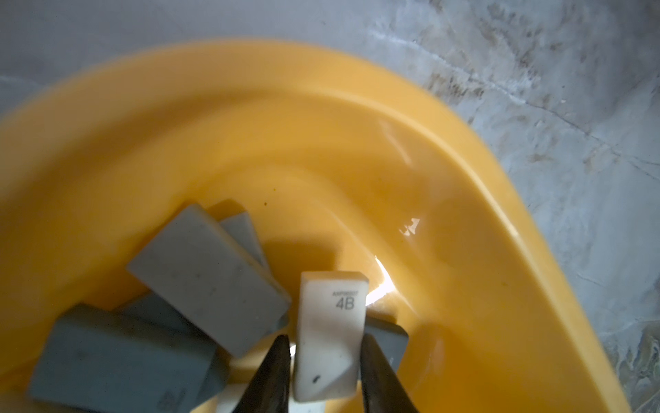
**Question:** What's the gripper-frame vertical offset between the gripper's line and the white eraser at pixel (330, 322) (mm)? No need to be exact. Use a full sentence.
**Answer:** The gripper-frame vertical offset from the gripper line to the white eraser at pixel (330, 322) comes out to 18mm up.

